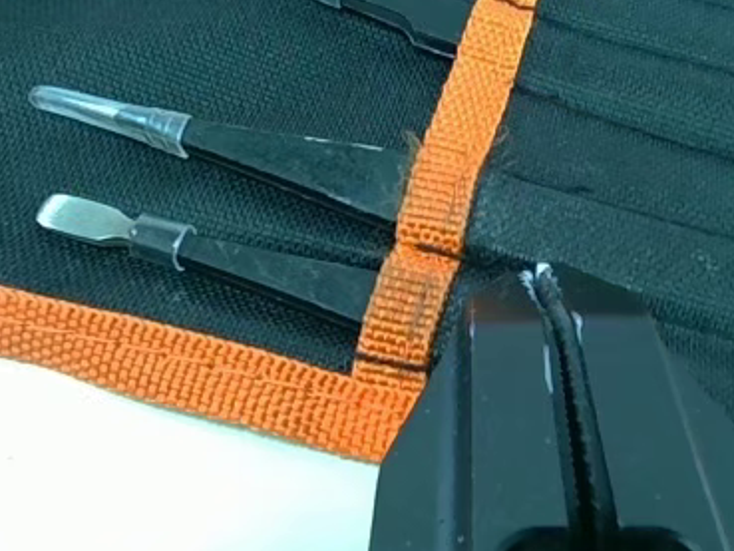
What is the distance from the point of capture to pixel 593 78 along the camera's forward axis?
11.8 centimetres

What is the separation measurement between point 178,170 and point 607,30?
0.232 feet

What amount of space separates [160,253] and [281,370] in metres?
0.023

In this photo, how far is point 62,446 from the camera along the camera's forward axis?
0.338 feet

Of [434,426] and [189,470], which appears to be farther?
[189,470]

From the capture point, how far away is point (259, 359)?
102 millimetres

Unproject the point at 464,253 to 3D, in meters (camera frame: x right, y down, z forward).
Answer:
(0.013, -0.003, 0.105)

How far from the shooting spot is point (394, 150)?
113 mm

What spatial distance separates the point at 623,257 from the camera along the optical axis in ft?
0.340

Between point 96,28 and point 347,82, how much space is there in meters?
0.040

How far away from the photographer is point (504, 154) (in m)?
0.113

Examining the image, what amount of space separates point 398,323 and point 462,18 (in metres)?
0.053

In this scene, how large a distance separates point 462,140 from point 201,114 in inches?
1.55

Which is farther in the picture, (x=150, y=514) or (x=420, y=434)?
(x=150, y=514)

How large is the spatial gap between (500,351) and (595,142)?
5.3 cm

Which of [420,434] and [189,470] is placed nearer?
[420,434]

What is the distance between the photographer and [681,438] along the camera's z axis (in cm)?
6.4

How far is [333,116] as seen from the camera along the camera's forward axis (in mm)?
120

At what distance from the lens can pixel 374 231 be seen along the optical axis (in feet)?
0.362

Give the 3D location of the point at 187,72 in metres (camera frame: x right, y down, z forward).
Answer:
(-0.027, -0.031, 0.123)

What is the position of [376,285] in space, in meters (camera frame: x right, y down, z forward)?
(0.002, 0.001, 0.104)
